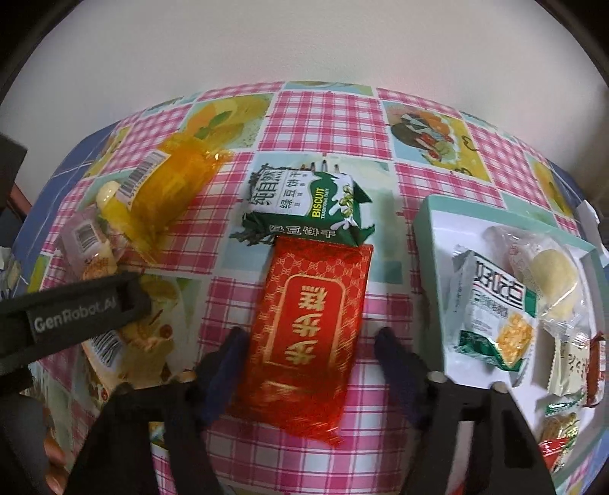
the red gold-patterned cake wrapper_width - 5 cm
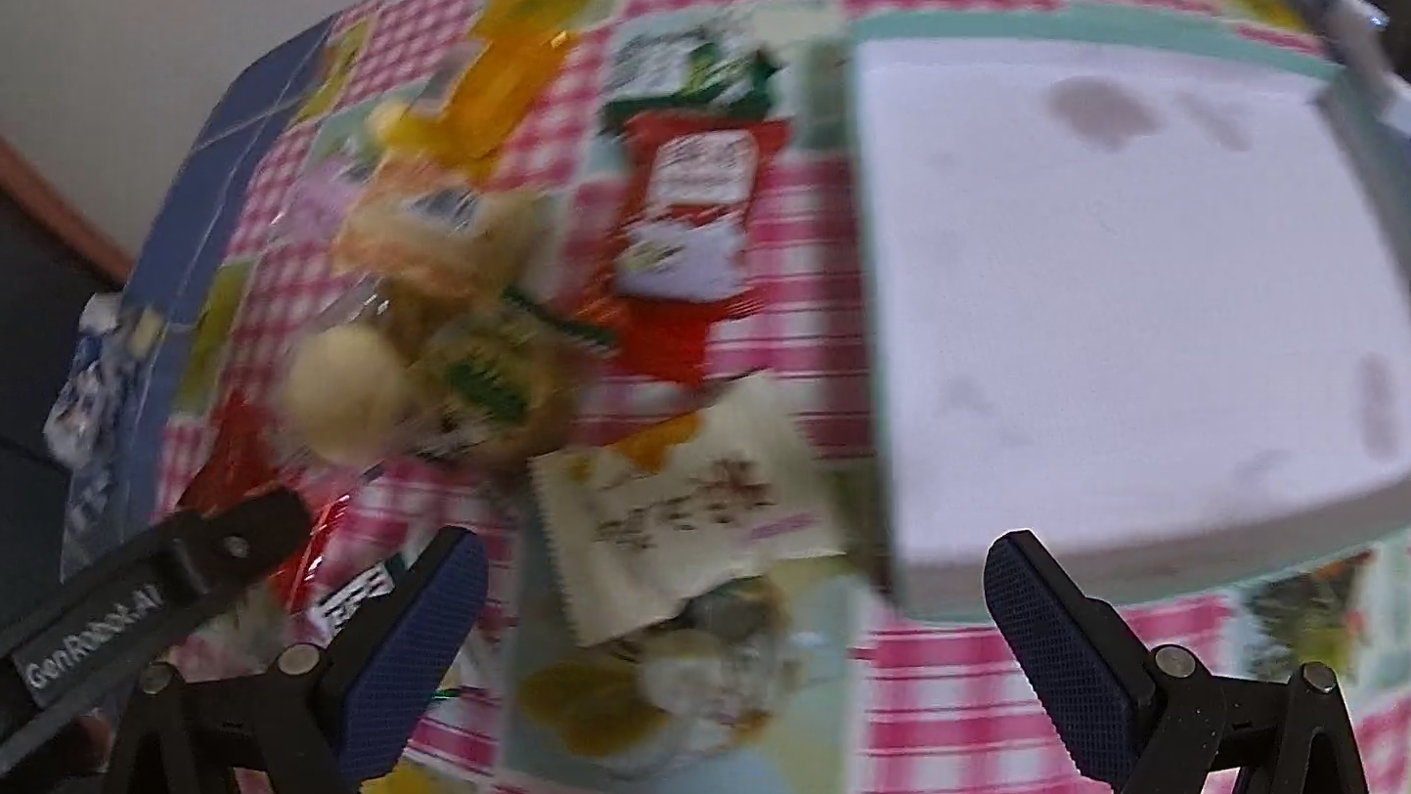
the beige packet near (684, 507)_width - 5 cm
